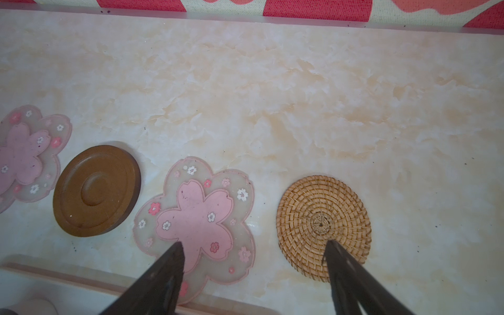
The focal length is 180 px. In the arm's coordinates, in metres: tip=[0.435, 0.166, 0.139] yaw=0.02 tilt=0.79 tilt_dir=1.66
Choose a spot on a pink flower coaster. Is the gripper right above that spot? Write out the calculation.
Pink flower coaster: at (200, 211)
Spot straight below the gripper: (259, 230)
Error right in the image ≈ -0.075 m
Error up in the image ≈ 0.020 m
Image right, in the arm's axes = (cos(yaw), sin(yaw)) = (cos(0.02), sin(0.02)) = (1.000, 0.020)
Image up, in the arm's axes = (-sin(yaw), cos(yaw)) = (-0.020, 1.000)
Move = error right × image right + error up × image up = -0.075 × (1.000, 0.020) + 0.020 × (-0.020, 1.000) = (-0.075, 0.018) m
New position = tip + move = (0.435, 0.166) + (-0.075, 0.018) = (0.360, 0.184) m
Distance to move = √((-0.075)² + 0.018²) = 0.077 m
Lined up (within 0.02 m)? 0.077 ≥ 0.02, so no
